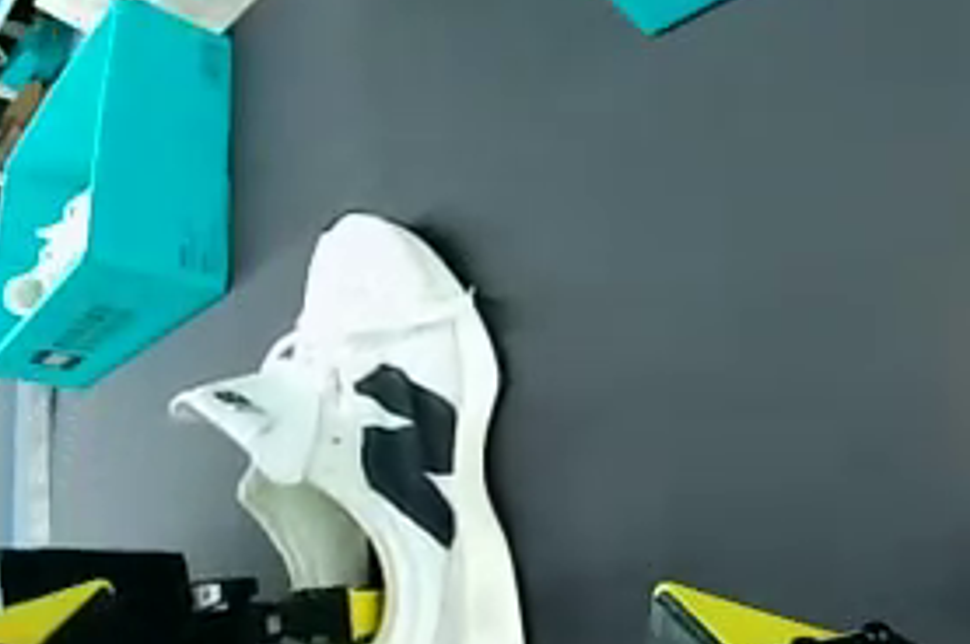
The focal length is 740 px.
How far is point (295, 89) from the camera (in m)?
0.622
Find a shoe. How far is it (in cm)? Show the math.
Location: (358, 428)
Opposite edges: (252, 515), (488, 418)
Span in the image = √((488 − 252)² + (515 − 418)²) = 255 px
Actual span ≈ 13.7 cm
Distance from the camera = focal length × actual span / span in the image = 740 × 13.7 / 255 = 39.8 cm
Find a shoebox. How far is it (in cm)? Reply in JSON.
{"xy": [134, 131], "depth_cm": 61.7}
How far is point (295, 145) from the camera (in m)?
0.606
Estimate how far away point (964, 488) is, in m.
0.222
